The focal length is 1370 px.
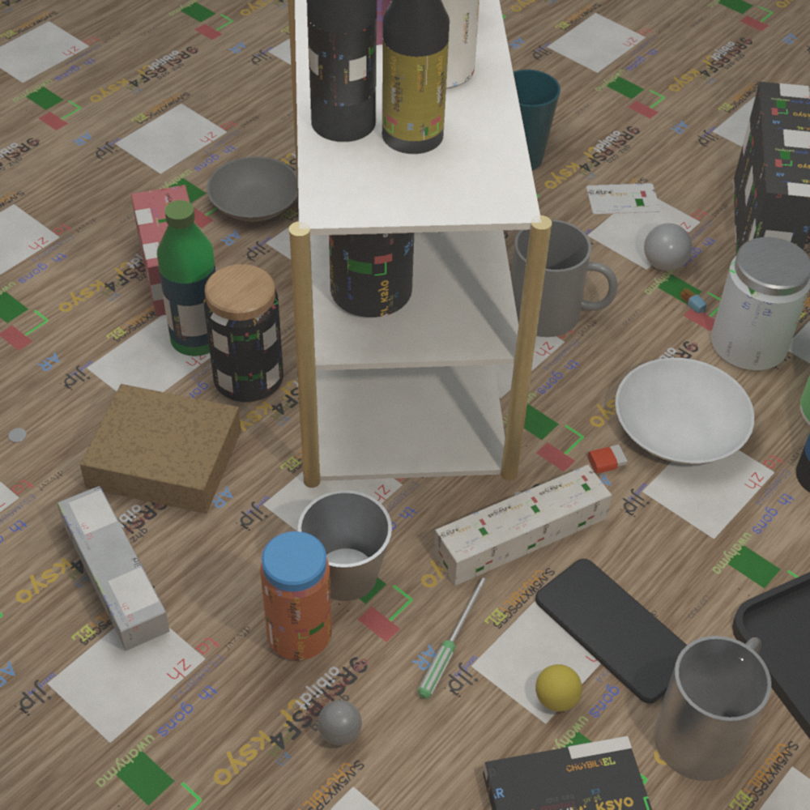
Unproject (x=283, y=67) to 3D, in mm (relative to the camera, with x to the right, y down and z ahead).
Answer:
(-169, -468, 1897)

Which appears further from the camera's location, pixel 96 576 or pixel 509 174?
pixel 96 576

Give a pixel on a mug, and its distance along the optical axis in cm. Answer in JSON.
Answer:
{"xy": [718, 691], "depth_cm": 124.5}

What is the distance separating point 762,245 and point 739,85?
0.495 metres

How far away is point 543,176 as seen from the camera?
1757 millimetres

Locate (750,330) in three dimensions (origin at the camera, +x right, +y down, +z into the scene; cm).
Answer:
(37.8, -8.1, 149.4)

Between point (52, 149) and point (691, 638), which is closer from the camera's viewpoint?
point (691, 638)

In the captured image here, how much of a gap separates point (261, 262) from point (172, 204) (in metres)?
0.236

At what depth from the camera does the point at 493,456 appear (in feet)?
4.742

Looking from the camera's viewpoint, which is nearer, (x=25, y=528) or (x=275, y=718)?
(x=275, y=718)

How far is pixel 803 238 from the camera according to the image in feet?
5.088

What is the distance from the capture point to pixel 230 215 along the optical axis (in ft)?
5.437

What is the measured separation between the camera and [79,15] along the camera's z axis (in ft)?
6.454

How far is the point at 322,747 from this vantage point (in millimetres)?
1232

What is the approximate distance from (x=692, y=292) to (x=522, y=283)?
0.730ft

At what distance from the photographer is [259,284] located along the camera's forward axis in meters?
1.413

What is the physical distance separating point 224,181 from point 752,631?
2.782 ft

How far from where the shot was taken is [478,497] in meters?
1.419

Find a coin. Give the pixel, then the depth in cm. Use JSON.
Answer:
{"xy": [17, 435], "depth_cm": 145.7}
